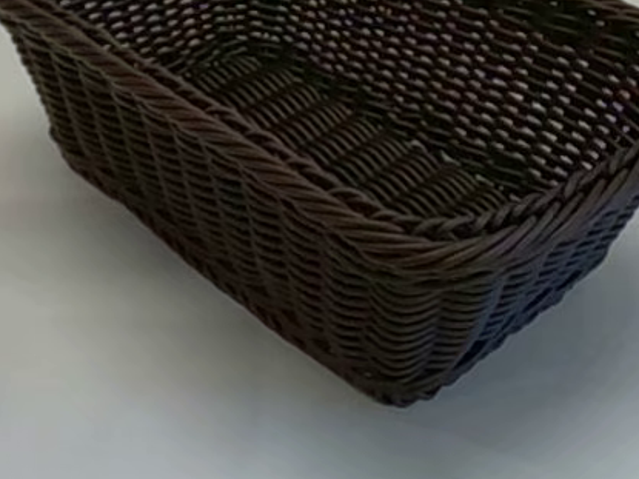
<question>Distance from camera: which is greater, the point at (393, 68) or the point at (317, 444)?</question>
<answer>the point at (393, 68)</answer>
<question>The dark brown basket near (351, 108) closer than the point at (592, 225)? True or false?</question>
<answer>false</answer>
<question>Between the point at (478, 110) and the dark brown basket near (351, 108), how far is it?</question>
<answer>69 mm</answer>
<question>Find the distance between the point at (404, 46) and the camera.</question>
<answer>463 mm</answer>
<question>What distance separates the point at (579, 416) from the camera?</question>
<answer>339 mm</answer>
